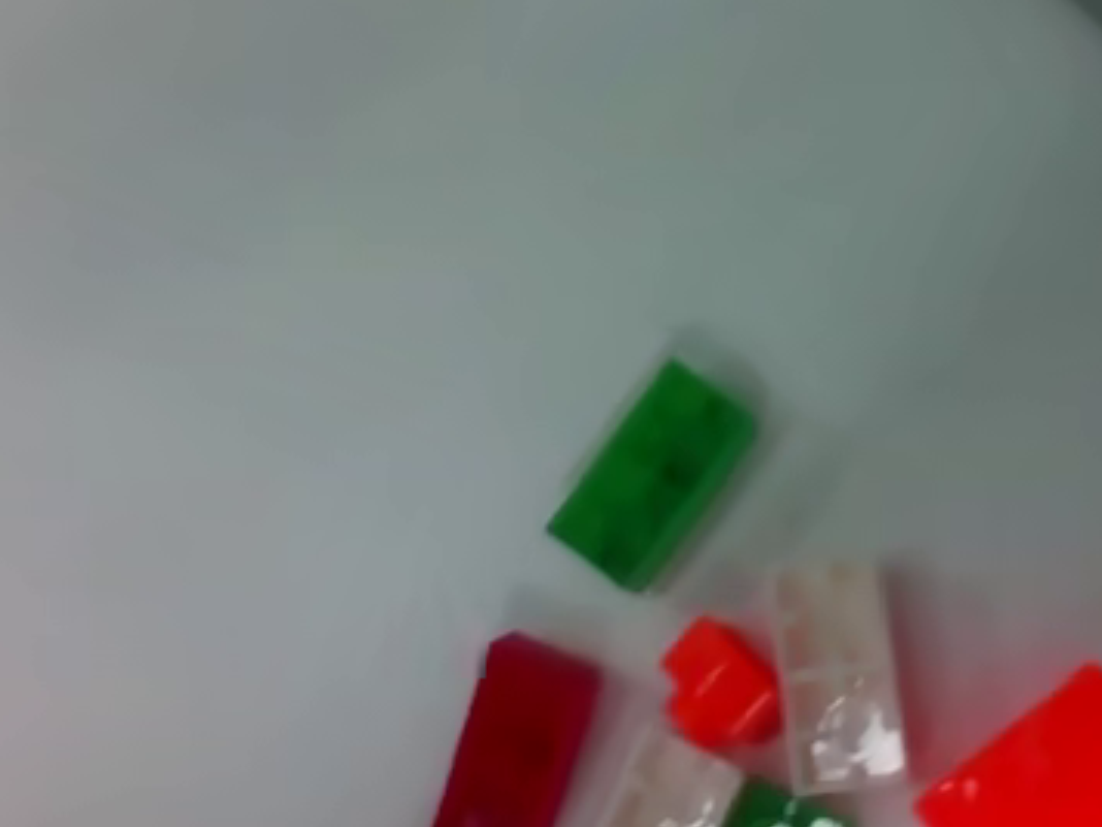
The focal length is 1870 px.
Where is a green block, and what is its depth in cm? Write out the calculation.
Position in the image: (660, 472)
Opposite edges: (594, 563), (717, 392)
Size in the image = sqrt((717 - 594)^2 + (563 - 392)^2) = 211 px
Real size ≈ 3.1 cm
Distance = focal length * real size / size in the image = 1870 * 3.1 / 211 = 27.5 cm
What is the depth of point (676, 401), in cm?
28.1
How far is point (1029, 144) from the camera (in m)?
0.286
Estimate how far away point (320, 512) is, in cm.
29.6
